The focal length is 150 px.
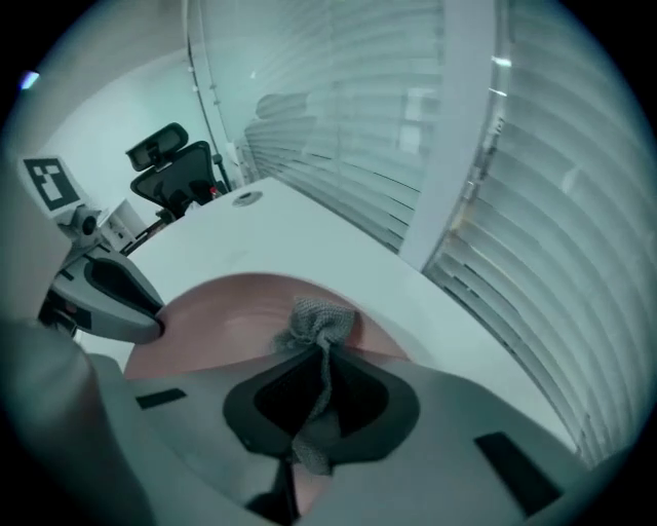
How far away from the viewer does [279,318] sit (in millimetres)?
126

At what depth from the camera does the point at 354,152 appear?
0.174 meters

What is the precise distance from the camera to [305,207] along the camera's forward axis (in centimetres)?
24.2

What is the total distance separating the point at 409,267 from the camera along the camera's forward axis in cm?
15.7

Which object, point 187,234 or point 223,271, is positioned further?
point 187,234

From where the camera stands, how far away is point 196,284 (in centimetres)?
15.8

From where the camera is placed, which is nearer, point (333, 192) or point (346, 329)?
point (346, 329)

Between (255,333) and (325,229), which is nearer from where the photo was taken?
(255,333)

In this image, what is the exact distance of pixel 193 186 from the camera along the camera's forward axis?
0.749m

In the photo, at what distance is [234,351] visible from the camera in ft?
0.393

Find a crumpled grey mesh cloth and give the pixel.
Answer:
[315,327]

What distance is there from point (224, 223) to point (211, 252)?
7.2cm

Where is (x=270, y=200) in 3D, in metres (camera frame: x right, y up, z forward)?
(-0.111, 0.123, 0.270)

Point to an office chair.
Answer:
(172, 171)

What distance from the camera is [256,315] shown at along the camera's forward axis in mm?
129

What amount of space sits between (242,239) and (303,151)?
204mm

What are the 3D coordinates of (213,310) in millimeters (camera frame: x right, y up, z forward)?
(-114, -44, 129)

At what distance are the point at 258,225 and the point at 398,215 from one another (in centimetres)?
19.8
